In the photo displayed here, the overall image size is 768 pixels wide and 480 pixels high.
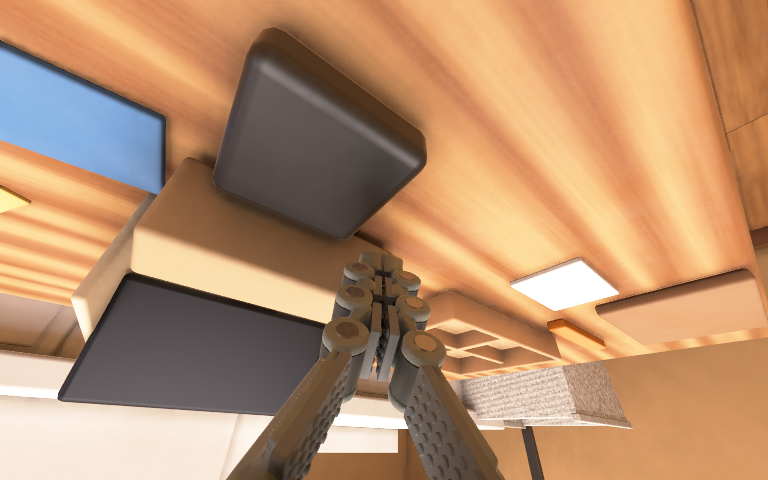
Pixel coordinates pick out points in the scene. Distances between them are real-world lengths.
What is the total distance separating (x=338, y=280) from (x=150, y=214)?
9.9cm

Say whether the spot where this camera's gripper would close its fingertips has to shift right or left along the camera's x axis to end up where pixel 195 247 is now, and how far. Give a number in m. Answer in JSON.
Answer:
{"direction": "left", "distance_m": 0.087}

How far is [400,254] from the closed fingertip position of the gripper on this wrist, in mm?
94

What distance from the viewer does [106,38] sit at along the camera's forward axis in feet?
0.370

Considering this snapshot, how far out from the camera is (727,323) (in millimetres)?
311

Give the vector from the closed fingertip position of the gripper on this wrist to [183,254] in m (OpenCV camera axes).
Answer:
(-0.093, -0.016, -0.017)

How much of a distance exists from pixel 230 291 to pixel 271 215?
0.052m

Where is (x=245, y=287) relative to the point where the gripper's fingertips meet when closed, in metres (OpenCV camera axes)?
(-0.078, 0.004, 0.011)

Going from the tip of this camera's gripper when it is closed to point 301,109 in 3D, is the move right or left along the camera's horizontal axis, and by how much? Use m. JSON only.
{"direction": "left", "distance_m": 0.029}

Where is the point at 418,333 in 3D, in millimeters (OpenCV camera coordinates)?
(12, 32, 94)

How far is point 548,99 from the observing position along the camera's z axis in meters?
0.128

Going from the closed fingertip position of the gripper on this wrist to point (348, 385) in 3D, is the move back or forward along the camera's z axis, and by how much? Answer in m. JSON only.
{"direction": "back", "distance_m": 0.061}

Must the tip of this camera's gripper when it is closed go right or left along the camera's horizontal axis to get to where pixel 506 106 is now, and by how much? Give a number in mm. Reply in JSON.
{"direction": "right", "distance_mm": 62}

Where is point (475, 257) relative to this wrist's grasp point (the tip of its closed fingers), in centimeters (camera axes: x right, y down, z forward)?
(8.3, -0.8, 9.2)

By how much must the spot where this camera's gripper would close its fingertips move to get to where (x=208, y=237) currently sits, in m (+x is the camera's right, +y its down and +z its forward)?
(-0.084, -0.025, -0.013)

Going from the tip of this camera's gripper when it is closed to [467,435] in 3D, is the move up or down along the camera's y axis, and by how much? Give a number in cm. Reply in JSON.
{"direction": "down", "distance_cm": 2.2}

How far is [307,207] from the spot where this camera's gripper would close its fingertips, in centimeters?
5.8

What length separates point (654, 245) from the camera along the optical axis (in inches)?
8.58

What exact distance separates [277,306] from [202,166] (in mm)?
95

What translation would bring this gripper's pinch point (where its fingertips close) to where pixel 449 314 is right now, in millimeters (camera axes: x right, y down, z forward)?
(69, 52, 127)
